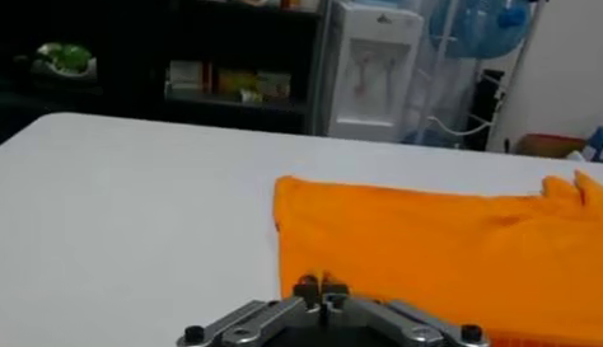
The camera is separated from pixel (438, 314) by 31 cm.
In this image, the depth of pixel (543, 289) is roughly 35 cm.
The estimated depth of the orange fabric at (461, 258) from the camera is 38 cm.
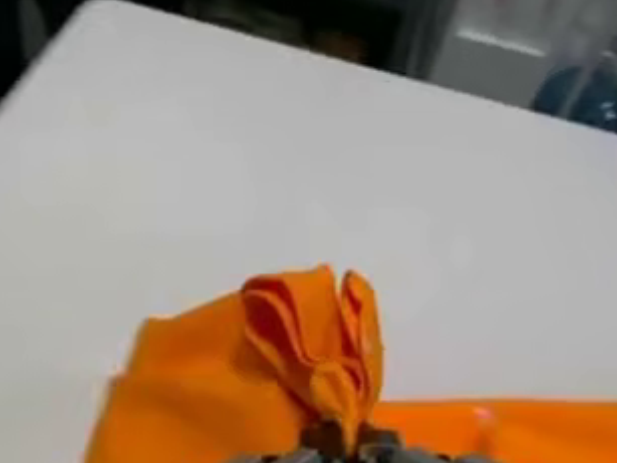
The camera is separated from pixel (61, 319) by 36 cm.
In this image, the depth of pixel (413, 160) is roughly 57 cm.
The estimated depth of pixel (519, 347) from the camera is 43 cm.
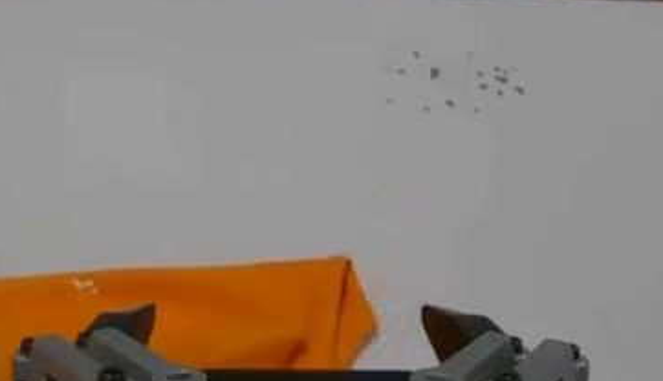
The camera is separated from pixel (282, 213) by 40 cm.
In this image, the depth of pixel (114, 162) is roughly 43 cm.
The estimated depth of pixel (248, 317) from the camera is 34 cm.
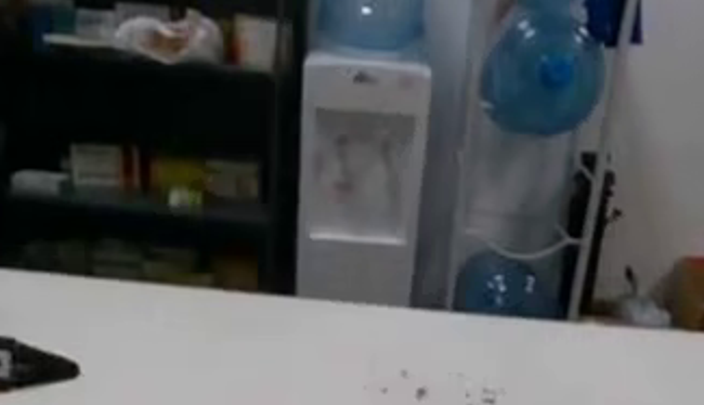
The camera is separated from pixel (542, 40) by 160 cm.
In this image, the depth of pixel (572, 180) is roughly 205 cm.
The estimated depth of pixel (512, 397) from the camera is 56 cm.
